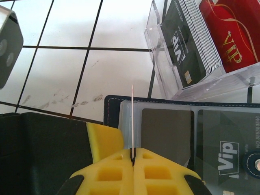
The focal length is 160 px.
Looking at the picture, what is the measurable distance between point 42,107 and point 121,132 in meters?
0.157

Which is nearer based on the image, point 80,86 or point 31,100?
point 80,86

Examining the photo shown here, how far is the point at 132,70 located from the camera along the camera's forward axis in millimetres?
202

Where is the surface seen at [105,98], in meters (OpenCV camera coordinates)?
(-0.020, -0.001, 0.132)

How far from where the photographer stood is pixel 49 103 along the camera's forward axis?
22.7 cm

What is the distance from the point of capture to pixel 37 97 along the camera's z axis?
0.776 feet

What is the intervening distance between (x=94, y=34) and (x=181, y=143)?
0.188 meters

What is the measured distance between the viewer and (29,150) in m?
0.083

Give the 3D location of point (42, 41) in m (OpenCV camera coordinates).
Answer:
(-0.144, -0.094, 0.262)

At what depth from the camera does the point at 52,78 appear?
0.237m

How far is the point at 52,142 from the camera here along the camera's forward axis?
0.285 feet

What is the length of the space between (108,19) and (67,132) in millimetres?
196

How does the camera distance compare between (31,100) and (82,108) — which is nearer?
(82,108)

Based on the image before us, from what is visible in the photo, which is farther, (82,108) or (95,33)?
(95,33)

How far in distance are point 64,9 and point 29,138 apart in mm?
256

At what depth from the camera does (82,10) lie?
0.252 metres

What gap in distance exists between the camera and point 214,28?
0.155 metres
